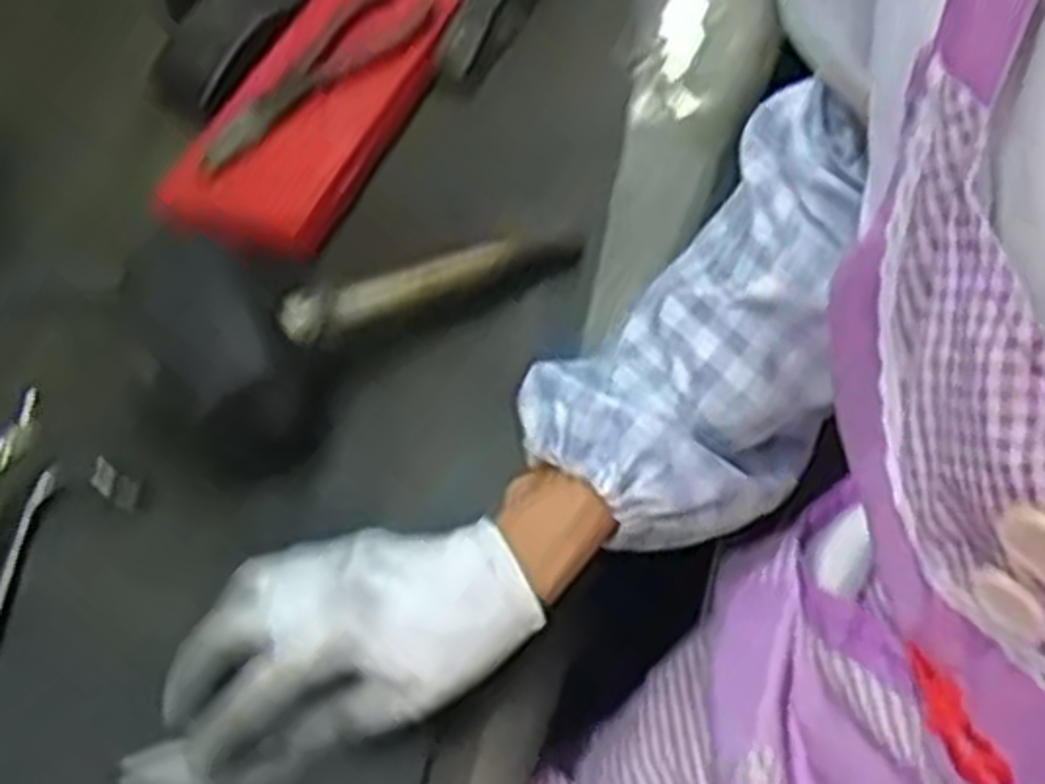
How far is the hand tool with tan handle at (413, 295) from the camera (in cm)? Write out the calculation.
Opposite edges: (279, 323), (582, 247)
True size ≈ 16.4 cm
Size in pixels = sqrt((582 - 279)^2 + (323 - 247)^2) = 312 px
Focal length ≈ 1240 px
Distance = focal length * true size / size in pixels = 1240 * 16.4 / 312 = 65.2 cm
